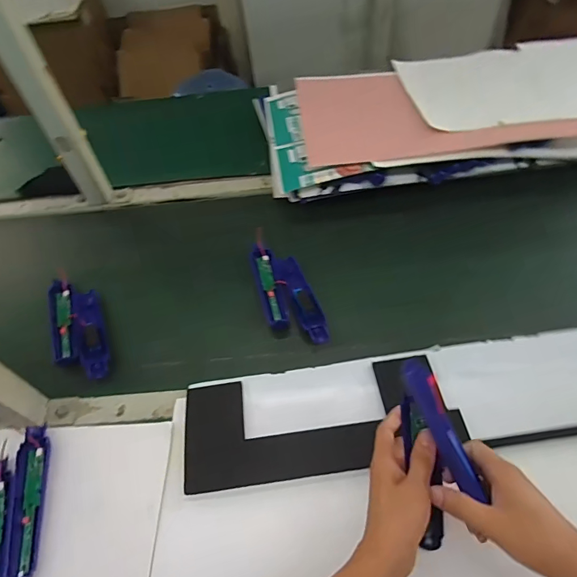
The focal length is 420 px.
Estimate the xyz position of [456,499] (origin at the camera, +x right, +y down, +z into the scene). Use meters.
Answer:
(0.153, 0.192, 0.380)

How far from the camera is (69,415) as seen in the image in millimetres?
569

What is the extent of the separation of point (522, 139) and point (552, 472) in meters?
0.550

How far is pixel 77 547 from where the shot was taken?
46.2 centimetres

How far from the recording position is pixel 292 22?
1.944 m

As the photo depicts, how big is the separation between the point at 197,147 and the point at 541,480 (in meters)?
0.958

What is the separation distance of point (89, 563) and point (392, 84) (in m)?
0.975

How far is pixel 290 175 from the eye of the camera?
767 mm

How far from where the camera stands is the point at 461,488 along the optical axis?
0.388m

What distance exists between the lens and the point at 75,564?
45.2 cm

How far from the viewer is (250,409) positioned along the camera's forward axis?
549 millimetres

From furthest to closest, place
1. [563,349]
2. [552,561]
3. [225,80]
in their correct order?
1. [225,80]
2. [563,349]
3. [552,561]

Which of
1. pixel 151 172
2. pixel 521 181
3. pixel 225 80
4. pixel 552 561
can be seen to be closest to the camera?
pixel 552 561

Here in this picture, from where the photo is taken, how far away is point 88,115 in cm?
102.2

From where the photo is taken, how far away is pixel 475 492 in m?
0.378

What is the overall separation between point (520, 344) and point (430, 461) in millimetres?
269

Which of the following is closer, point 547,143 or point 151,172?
point 547,143

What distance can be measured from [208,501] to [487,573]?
305 millimetres

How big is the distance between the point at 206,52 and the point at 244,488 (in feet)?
8.023

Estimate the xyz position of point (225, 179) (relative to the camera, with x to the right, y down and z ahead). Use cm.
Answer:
(-13.3, -23.0, 88.0)

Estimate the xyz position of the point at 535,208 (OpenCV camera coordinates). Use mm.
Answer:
(527, -170, 893)

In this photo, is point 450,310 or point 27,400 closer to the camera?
point 27,400

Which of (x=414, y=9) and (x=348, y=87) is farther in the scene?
(x=414, y=9)
